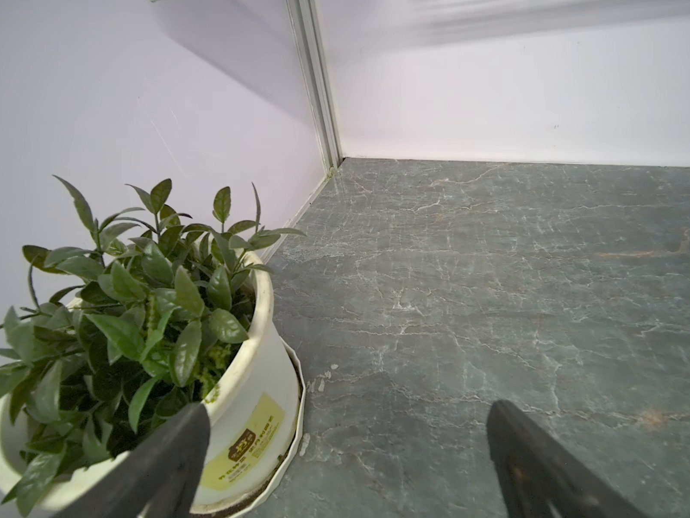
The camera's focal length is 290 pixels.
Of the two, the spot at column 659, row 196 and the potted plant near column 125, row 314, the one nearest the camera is the potted plant near column 125, row 314.
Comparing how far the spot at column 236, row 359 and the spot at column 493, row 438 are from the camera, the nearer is the spot at column 493, row 438.
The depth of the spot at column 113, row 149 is 28.8 centimetres.
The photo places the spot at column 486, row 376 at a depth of 26.8 centimetres.
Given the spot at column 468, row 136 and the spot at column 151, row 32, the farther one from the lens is the spot at column 468, row 136.
